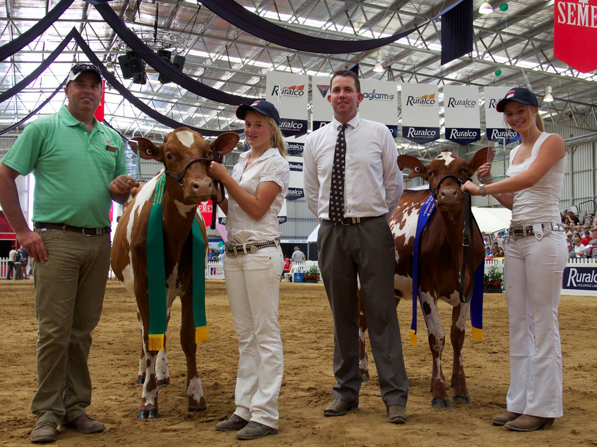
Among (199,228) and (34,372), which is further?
(34,372)

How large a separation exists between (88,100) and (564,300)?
1340 cm

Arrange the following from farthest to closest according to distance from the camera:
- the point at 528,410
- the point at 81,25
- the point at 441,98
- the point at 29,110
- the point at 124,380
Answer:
1. the point at 29,110
2. the point at 441,98
3. the point at 81,25
4. the point at 124,380
5. the point at 528,410

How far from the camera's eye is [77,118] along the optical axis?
3933mm

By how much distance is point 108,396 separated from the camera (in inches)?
185

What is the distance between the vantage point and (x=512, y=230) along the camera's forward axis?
150 inches

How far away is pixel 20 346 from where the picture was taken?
732 centimetres

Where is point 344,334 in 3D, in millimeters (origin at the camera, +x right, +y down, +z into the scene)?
(327, 795, 4185)

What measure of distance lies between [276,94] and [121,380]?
1106cm

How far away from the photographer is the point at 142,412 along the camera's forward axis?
4.03 m

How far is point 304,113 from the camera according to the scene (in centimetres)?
1539

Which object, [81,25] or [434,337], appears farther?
[81,25]

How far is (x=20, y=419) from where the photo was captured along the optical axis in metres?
3.94

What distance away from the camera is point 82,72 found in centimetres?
386

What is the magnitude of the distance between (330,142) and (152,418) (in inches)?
90.1

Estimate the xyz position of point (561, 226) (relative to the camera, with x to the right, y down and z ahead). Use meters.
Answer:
(1.70, 0.02, 3.74)

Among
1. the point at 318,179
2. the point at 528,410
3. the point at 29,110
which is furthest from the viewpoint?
the point at 29,110

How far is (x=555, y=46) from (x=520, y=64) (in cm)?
1721

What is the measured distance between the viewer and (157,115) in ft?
61.6

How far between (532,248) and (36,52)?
25.3 m

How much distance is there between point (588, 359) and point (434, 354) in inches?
101

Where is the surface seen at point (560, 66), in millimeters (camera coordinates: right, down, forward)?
(11734, -7025, 25883)

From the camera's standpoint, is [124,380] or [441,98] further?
[441,98]
